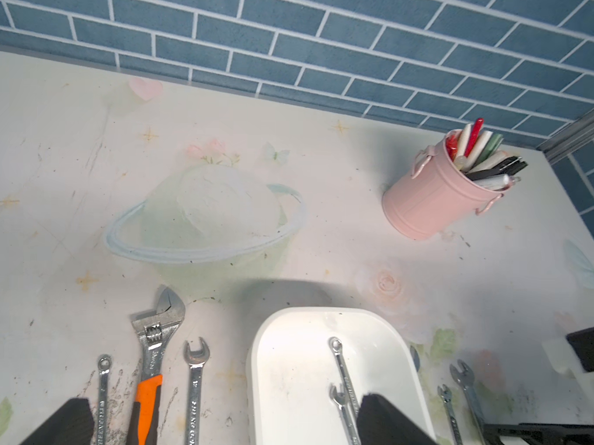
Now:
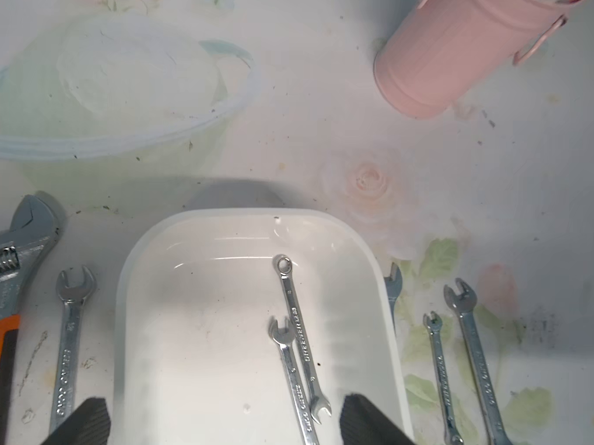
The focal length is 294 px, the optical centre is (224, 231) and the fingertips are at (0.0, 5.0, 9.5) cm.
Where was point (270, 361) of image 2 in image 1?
[333, 418]
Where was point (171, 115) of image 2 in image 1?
[251, 234]
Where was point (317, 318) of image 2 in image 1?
[364, 386]
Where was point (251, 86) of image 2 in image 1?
[302, 215]
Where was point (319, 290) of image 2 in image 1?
[362, 364]
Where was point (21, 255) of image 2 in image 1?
[164, 331]
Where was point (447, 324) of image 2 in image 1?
[455, 395]
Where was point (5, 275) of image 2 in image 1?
[153, 345]
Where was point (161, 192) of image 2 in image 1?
[248, 288]
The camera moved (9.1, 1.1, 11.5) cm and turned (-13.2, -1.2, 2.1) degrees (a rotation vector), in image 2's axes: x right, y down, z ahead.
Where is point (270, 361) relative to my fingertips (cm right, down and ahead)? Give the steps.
Same point in image 1: (333, 418)
Lens distortion: small
With the camera's turn undone = (333, 418) rotated by (13.2, 1.2, -2.1) degrees = (333, 331)
Shift in x = 333 - 270 = 63 px
Pixels from centre = 333 - 224 = 109 px
Depth = (focal length * move right - pixels from centre * move ahead) / shift = (294 * 9.1 - 109 * 11.5) / 63 = (2675.4 - 1253.5) / 63 = 1421.9 / 63 = 22.6 cm
Right of the camera ~ 3.6 cm
Down from the camera ~ 9.3 cm
Offset = (right, down, depth) - fingertips = (3.6, 9.3, 22.6) - (0.0, 5.0, 9.5) = (3.6, 4.3, 13.1) cm
Between the fingers? no
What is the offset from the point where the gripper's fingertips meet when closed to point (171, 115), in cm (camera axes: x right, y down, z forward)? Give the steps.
Same point in image 1: (251, 234)
Lens distortion: small
With the camera's turn undone = (251, 234) rotated by (13.2, 1.2, -2.1) degrees = (257, 164)
Shift in x = 257 - 171 = 86 px
Pixels from centre = 257 - 224 = 33 px
Depth = (focal length * move right - pixels from centre * move ahead) / shift = (294 * 9.1 - 33 * 11.5) / 86 = (2675.4 - 379.5) / 86 = 2295.9 / 86 = 26.7 cm
Right of the camera ~ -4.8 cm
Down from the camera ~ -9.9 cm
Offset = (right, down, depth) - fingertips = (-4.8, -9.9, 26.7) - (0.0, 5.0, 9.5) = (-4.8, -14.9, 17.2) cm
Between the fingers? no
